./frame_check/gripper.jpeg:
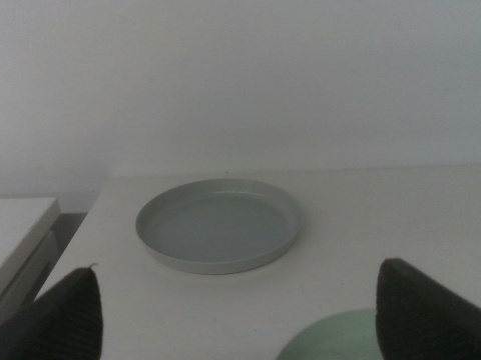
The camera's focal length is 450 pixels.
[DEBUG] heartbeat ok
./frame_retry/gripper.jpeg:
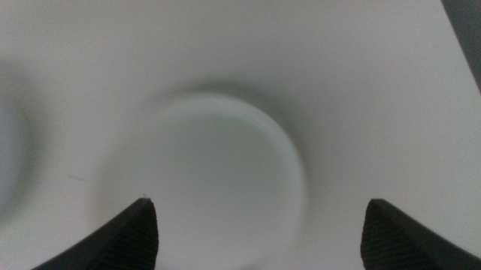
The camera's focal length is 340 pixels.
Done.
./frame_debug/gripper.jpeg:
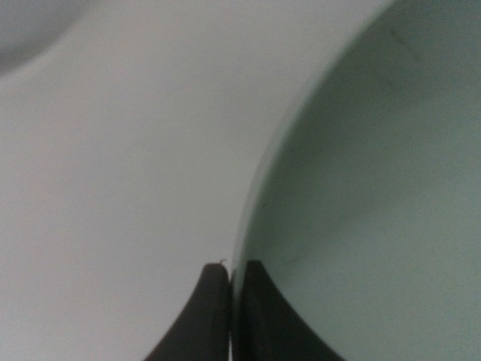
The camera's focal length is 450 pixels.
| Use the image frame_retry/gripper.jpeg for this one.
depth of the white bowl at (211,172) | 315 mm |
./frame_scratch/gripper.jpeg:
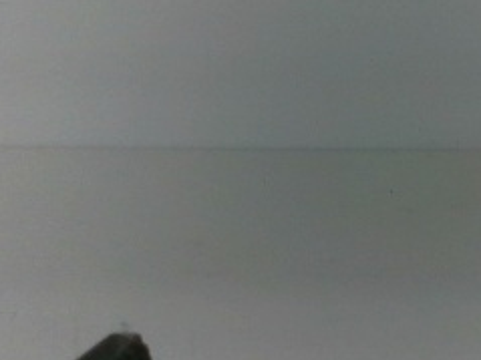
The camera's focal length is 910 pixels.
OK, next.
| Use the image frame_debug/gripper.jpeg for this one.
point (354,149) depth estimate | 140 mm |
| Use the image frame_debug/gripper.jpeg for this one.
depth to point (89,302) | 267 mm |
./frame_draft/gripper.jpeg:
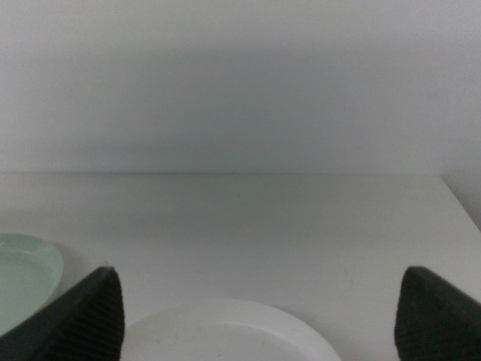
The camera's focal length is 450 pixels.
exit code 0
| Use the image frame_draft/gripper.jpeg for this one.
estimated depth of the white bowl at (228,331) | 363 mm |
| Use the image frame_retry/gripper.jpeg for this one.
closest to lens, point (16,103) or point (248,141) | Point (248,141) |
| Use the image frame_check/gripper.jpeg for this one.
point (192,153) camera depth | 645 mm |
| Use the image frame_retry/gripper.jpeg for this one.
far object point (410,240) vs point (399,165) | Point (399,165) |
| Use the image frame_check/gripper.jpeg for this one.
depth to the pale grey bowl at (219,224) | 526 mm |
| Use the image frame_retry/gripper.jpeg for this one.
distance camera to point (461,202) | 280 mm |
